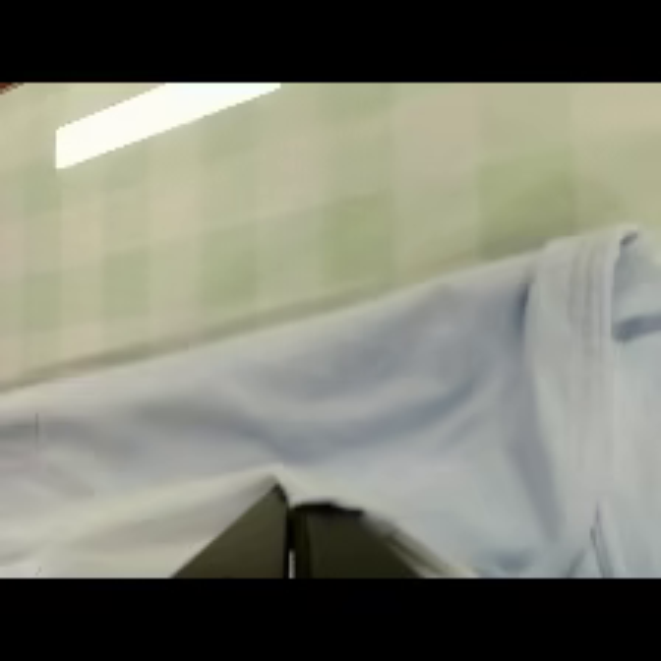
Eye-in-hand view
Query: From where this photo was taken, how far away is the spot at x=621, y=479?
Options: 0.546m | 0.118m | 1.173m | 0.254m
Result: 0.254m
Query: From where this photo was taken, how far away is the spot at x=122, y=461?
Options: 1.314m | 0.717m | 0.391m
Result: 0.391m
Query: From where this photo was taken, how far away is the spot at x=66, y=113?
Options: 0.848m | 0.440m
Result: 0.440m
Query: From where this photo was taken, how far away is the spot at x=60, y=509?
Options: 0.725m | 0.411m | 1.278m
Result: 0.411m
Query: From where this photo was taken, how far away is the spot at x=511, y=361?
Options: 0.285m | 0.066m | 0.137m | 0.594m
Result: 0.285m
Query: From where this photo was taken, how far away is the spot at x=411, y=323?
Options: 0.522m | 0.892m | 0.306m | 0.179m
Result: 0.306m
